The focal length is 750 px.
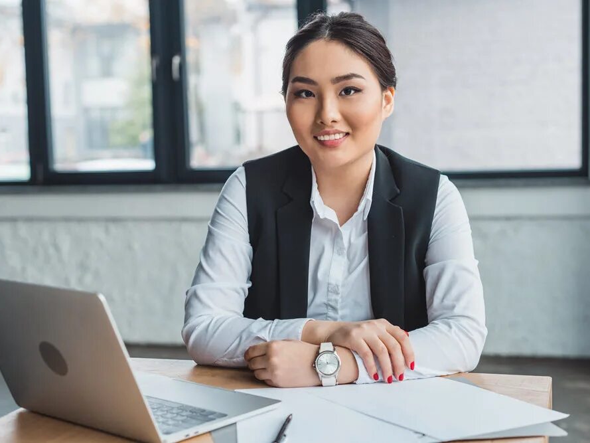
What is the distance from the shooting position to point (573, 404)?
298 cm

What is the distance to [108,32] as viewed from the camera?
420 cm

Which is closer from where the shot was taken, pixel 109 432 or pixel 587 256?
pixel 109 432

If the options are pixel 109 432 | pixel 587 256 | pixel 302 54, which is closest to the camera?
pixel 109 432

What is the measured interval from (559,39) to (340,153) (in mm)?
2528

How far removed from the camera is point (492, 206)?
367 cm

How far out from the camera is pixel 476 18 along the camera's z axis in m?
3.71

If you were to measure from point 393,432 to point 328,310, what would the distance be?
0.72 meters

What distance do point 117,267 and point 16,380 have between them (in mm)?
3222

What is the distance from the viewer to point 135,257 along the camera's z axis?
4.17 meters

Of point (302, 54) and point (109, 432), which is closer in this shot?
point (109, 432)

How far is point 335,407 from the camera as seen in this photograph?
104 centimetres

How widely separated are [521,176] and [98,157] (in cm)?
233

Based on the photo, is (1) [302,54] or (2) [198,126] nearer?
(1) [302,54]

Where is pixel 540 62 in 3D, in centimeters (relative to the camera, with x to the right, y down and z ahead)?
(121, -78, 367)

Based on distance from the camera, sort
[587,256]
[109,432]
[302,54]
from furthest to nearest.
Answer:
[587,256], [302,54], [109,432]

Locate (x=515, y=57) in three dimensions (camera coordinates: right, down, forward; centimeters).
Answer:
(109, -81, 370)

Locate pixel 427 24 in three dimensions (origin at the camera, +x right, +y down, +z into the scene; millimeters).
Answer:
(671, -996, 3776)

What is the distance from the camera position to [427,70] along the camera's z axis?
12.5 ft

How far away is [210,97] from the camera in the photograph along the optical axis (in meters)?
4.11

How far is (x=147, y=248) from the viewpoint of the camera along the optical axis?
13.6 feet

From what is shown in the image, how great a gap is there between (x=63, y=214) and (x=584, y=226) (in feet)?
9.10

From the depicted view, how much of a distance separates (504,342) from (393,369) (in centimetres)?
270
